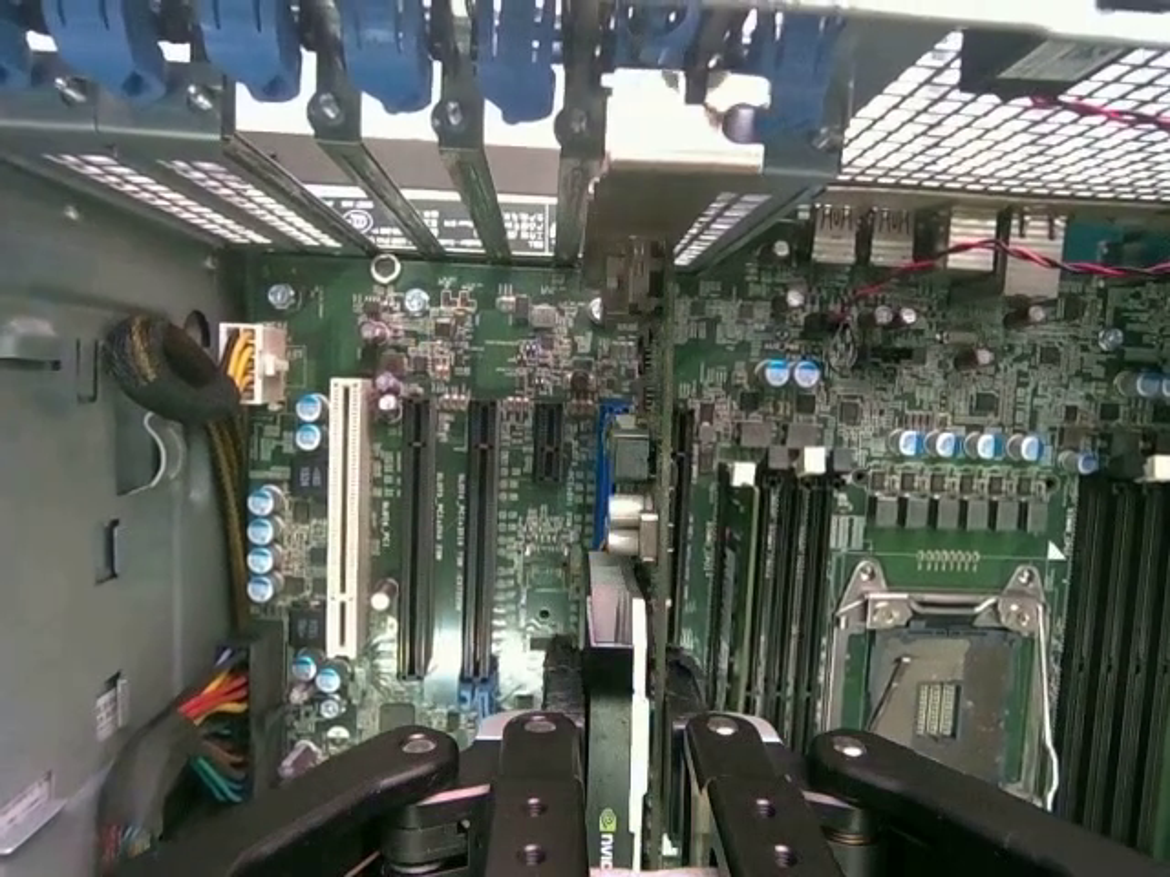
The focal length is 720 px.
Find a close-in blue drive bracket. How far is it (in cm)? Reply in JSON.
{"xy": [249, 35], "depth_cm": 10.2}
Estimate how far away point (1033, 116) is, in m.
0.141
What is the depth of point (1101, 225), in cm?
22.4
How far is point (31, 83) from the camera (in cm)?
11.2
